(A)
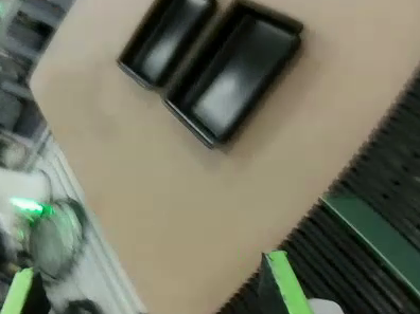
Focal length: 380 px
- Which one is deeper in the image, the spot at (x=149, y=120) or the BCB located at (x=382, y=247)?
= spot at (x=149, y=120)
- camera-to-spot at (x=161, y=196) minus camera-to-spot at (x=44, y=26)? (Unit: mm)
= -2142
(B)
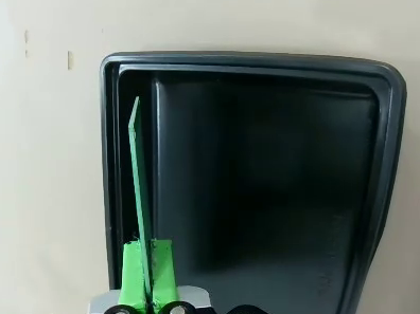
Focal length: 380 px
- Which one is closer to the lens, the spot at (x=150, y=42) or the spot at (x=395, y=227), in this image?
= spot at (x=395, y=227)
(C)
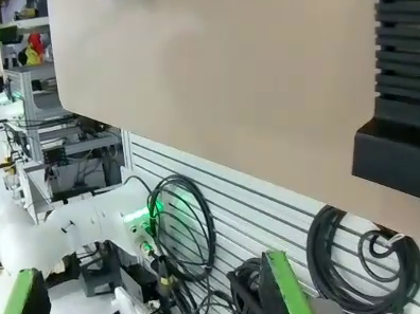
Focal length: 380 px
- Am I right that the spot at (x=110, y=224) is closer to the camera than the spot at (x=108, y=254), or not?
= Yes
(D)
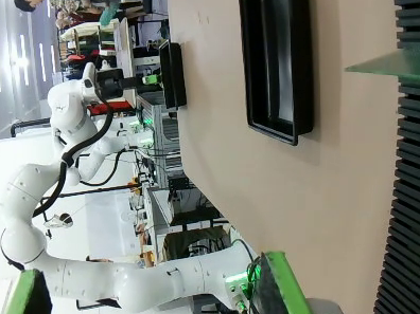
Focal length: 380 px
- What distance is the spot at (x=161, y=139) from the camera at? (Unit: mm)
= 2557
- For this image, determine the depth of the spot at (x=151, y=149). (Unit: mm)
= 2617
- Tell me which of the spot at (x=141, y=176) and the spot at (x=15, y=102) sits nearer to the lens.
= spot at (x=141, y=176)
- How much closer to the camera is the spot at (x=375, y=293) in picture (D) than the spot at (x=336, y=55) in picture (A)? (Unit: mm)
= 87
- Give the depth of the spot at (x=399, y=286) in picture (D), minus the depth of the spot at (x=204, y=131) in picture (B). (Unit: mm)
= 80
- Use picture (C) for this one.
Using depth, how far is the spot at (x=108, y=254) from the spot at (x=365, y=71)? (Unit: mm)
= 3556
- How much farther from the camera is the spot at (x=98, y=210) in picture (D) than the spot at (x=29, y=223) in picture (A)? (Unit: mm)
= 1801
